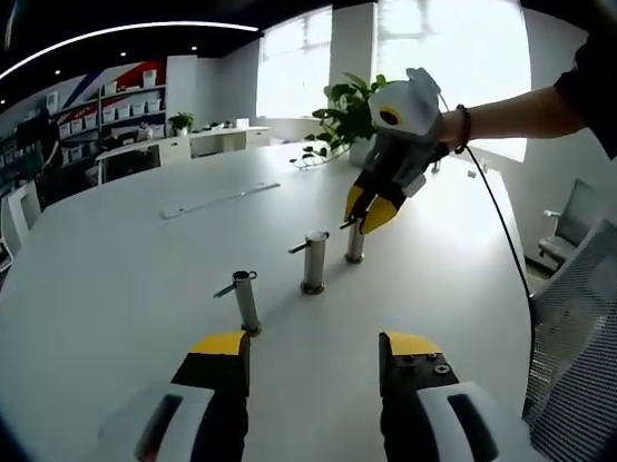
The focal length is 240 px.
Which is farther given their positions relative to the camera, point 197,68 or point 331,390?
point 197,68

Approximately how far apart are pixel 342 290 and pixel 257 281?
9.5 centimetres

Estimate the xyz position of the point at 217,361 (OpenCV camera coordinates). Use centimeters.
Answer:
(-3.4, 4.9, 7.4)

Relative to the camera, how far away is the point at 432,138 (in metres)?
0.225

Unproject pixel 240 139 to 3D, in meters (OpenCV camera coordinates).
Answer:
(-1.048, -1.398, 3.322)

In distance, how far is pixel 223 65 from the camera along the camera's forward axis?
4.428 m

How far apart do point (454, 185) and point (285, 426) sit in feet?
2.870

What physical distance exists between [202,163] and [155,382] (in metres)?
0.876

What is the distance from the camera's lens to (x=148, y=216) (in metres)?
0.402

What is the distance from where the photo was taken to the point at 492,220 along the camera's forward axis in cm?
46.0

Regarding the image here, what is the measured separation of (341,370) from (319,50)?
375.9 cm

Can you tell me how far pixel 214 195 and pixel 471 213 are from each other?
0.628m

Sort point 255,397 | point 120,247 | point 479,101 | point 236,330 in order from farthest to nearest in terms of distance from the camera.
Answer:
point 479,101 > point 120,247 > point 236,330 > point 255,397

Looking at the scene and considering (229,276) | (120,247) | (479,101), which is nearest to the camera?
(229,276)

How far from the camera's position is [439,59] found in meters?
1.652

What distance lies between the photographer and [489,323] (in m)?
0.192

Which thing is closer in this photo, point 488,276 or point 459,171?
point 488,276

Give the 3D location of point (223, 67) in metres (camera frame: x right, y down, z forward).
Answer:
(-2.071, -3.975, 4.449)

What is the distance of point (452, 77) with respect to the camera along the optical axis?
1.643 m

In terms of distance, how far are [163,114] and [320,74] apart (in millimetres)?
3553

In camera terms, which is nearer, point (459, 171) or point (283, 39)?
point (459, 171)

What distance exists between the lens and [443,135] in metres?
0.233

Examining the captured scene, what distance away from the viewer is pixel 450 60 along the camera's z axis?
1574mm
